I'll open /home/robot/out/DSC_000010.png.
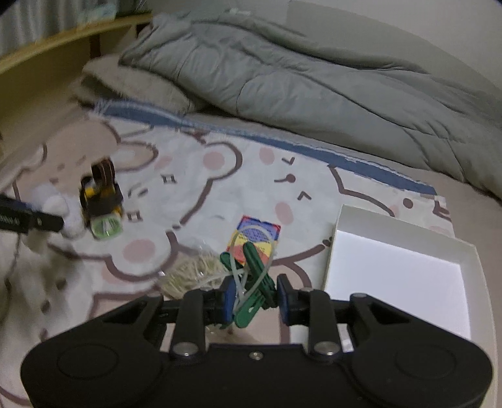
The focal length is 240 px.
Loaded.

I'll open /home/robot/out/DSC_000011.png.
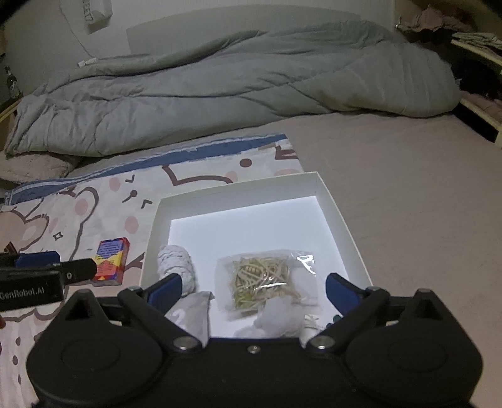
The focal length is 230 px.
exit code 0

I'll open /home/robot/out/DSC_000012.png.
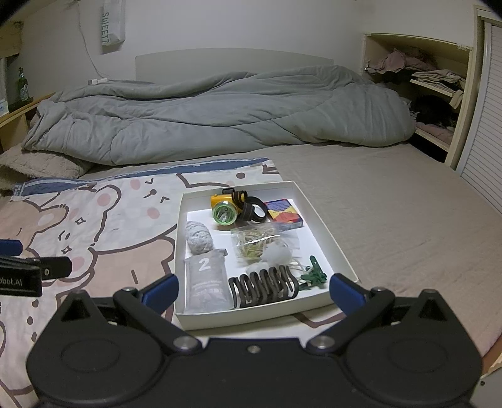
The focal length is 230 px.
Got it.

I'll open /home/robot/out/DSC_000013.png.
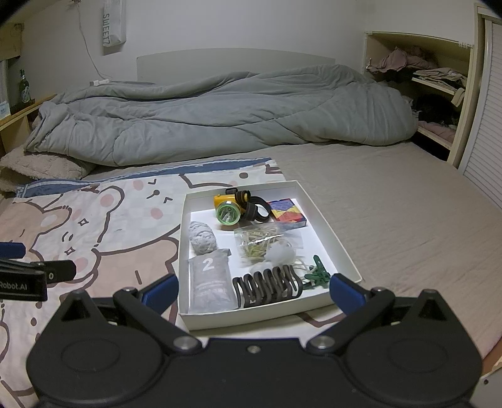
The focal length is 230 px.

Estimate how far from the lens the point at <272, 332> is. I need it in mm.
311
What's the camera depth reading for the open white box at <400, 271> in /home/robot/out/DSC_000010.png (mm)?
302
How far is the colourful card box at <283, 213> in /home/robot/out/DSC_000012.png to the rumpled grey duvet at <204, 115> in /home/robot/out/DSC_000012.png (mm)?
527
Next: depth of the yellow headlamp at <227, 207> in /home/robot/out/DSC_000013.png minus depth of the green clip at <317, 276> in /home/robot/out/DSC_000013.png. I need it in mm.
105
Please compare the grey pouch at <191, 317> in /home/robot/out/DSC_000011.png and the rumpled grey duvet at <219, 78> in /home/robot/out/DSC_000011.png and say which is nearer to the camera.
grey pouch
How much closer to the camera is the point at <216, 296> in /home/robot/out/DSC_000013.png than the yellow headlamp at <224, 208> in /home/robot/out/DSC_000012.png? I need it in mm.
134
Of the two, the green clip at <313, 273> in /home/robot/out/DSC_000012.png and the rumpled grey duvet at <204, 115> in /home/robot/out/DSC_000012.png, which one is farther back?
rumpled grey duvet
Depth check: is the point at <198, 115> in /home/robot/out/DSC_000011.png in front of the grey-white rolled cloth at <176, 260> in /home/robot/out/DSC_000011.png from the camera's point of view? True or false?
false
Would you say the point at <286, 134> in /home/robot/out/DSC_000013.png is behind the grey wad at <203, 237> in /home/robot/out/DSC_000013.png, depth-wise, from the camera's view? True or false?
true
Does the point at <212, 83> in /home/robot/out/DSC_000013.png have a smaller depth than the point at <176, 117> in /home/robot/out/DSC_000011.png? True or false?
false
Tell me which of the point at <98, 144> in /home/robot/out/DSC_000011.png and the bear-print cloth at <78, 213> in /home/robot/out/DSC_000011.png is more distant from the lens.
point at <98, 144> in /home/robot/out/DSC_000011.png
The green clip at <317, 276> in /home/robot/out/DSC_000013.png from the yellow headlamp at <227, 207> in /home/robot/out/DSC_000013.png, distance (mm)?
219
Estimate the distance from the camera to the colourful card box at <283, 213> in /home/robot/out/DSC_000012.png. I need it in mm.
503
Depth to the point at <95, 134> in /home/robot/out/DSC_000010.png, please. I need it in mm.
512
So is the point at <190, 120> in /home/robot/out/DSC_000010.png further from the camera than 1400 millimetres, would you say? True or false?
false
